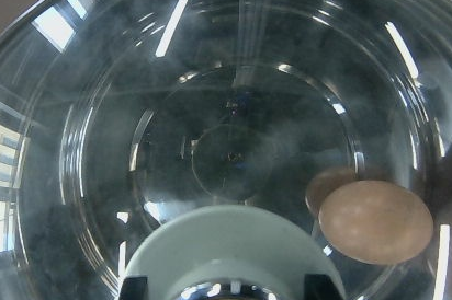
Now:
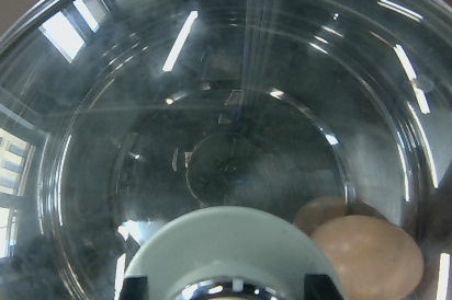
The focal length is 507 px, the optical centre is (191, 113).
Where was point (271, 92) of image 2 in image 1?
[277, 66]
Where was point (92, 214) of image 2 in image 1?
[113, 190]
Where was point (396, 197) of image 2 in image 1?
[405, 162]
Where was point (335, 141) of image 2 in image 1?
[342, 110]
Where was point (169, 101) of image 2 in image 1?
[181, 79]
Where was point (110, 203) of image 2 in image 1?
[129, 180]
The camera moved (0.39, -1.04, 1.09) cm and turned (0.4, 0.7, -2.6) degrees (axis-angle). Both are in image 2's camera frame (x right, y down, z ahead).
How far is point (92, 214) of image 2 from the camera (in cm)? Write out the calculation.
Same point in image 1: (113, 190)
Lens distortion: small
Without the rotation = (113, 190) rotated by (-0.4, -0.7, 2.6) degrees = (103, 190)
Disparity in y = 190 - 214 = -24 px
Pixels from centre = 190 - 113 = 77 px
Depth = (focal length * move down - pixels from centre * move ahead) / disparity = (507 * (-1.04) - 77 * 1.09) / (-24) = (-527.28 - 83.93) / (-24) = -611.21 / (-24) = 25.5 cm
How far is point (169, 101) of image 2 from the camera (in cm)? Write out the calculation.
Same point in image 1: (181, 79)
Lens distortion: small
Without the rotation = (181, 79) rotated by (-0.4, -0.7, 2.6) degrees = (176, 82)
Disparity in y = 82 - 101 = -19 px
Pixels from centre = 82 - 113 = -31 px
Depth = (focal length * move down - pixels from centre * move ahead) / disparity = (507 * (-1.04) - (-31) * 1.09) / (-19) = (-527.28 - (-33.79)) / (-19) = -493.49 / (-19) = 26.0 cm
